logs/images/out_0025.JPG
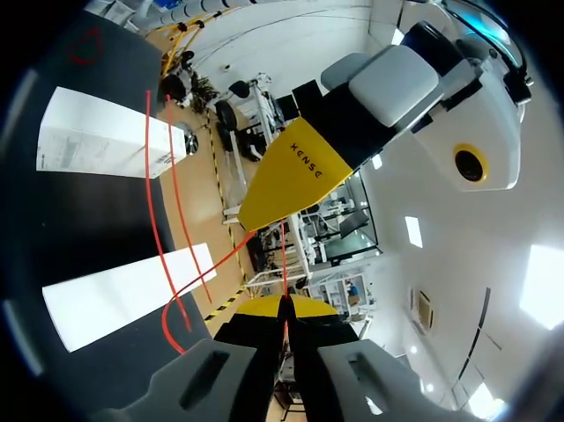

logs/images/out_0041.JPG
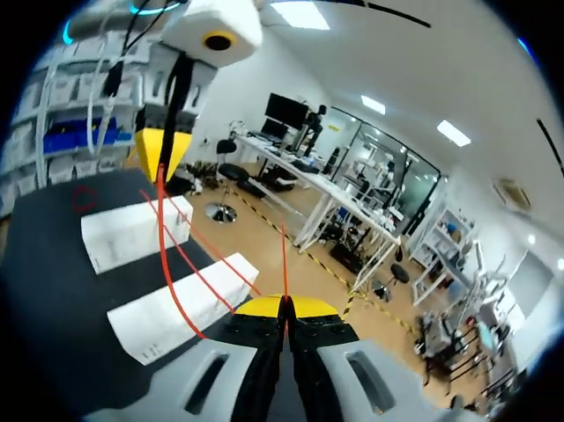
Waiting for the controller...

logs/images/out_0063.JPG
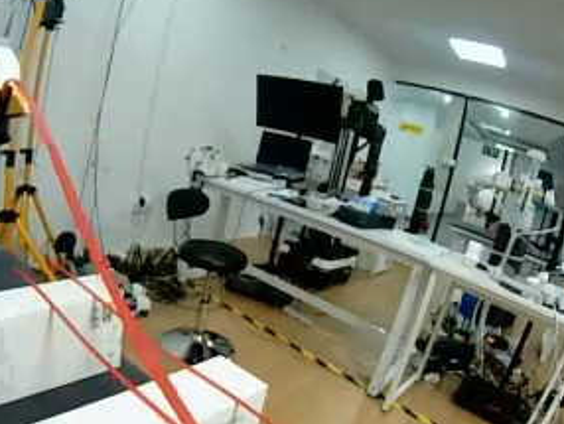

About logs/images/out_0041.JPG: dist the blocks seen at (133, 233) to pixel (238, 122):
7.3 ft
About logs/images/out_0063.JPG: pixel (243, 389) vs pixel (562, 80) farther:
pixel (562, 80)
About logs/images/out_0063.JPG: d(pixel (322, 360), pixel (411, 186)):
13.5 ft
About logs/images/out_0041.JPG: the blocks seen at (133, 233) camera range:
0.9 ft
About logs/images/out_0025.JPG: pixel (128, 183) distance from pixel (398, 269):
16.6 ft
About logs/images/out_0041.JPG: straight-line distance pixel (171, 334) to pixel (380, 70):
11.0 ft
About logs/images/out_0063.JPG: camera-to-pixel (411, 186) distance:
18.8 ft
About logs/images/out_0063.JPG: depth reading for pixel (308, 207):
6.9 ft
